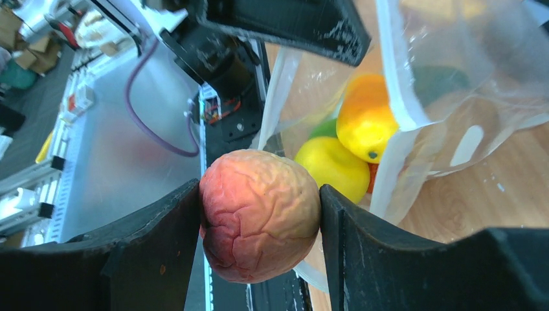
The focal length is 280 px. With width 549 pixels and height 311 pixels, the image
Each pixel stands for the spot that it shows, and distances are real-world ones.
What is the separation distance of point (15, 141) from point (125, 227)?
3401 mm

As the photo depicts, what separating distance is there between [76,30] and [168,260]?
42.60 inches

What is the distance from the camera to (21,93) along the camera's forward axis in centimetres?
301.6

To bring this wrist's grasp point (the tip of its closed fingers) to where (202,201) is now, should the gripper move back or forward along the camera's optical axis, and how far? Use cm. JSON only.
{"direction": "back", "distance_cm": 1.8}

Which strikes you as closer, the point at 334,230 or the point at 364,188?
the point at 334,230

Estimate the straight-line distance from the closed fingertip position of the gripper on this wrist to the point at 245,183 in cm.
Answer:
3.0

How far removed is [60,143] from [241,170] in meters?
0.73

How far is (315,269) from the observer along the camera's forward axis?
30.6 centimetres

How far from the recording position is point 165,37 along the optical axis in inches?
13.35

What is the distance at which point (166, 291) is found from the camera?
0.10m

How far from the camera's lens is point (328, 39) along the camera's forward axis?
133mm

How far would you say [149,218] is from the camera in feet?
0.30

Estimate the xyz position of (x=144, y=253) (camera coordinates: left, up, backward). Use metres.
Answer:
(0.037, -0.029, -0.081)

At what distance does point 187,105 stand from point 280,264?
446 mm

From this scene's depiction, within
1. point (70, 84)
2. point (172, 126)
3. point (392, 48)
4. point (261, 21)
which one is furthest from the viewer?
point (70, 84)

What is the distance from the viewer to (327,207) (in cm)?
12.0

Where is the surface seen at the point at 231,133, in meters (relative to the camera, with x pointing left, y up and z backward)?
(0.063, 0.033, -0.437)

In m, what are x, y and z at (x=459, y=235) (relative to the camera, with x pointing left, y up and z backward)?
(-0.181, -0.079, -0.265)

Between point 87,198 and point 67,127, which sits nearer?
point 87,198

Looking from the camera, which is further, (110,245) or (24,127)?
(24,127)

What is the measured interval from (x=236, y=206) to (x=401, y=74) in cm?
8.4

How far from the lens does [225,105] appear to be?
1.519 ft

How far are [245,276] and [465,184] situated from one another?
10.33 inches

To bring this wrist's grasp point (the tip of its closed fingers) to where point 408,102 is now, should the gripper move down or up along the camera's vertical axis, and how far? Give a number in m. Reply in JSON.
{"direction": "up", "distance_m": 0.037}

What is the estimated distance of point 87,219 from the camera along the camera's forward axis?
0.51 meters

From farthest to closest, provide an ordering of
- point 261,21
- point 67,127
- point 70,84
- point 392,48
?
point 70,84 → point 67,127 → point 261,21 → point 392,48

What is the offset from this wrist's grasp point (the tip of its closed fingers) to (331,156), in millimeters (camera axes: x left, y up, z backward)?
(-59, 16, -98)
